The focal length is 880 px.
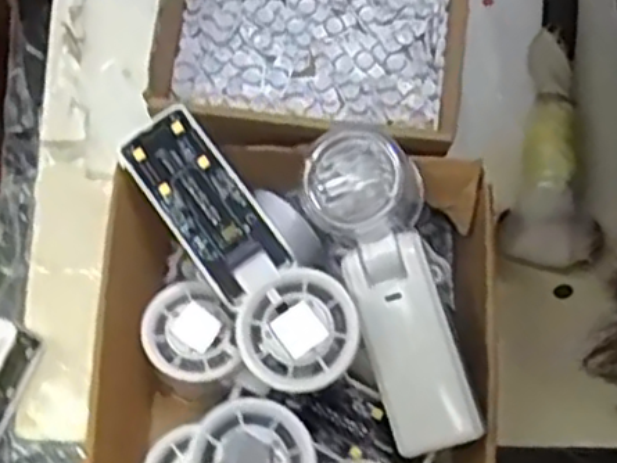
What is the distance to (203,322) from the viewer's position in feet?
1.54

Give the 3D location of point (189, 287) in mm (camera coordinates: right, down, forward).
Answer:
(-65, 31, 480)

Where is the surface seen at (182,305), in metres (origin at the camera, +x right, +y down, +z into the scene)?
(-0.068, 0.040, 0.474)

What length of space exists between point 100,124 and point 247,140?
0.392 feet

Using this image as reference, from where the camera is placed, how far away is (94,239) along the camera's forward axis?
0.54 meters

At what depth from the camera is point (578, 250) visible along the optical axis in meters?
0.52

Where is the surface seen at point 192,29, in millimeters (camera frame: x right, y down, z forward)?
(-74, -128, 561)

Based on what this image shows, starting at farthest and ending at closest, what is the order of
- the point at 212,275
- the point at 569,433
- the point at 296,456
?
the point at 569,433 → the point at 212,275 → the point at 296,456

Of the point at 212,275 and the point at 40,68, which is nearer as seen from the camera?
the point at 212,275

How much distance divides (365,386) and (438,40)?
0.23m

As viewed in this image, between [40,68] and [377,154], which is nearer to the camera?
[377,154]

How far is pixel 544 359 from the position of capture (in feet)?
1.77

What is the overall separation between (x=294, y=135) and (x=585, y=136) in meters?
0.18

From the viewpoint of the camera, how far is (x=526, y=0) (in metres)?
0.59

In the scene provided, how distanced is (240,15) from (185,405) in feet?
0.81

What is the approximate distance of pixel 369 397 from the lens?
471 mm

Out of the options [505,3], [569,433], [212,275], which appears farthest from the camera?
[505,3]

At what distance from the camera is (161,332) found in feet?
1.53

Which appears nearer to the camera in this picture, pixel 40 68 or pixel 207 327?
pixel 207 327

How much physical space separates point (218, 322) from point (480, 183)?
16.3cm

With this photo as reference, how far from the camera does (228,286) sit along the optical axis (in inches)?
17.63

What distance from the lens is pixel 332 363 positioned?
416 mm
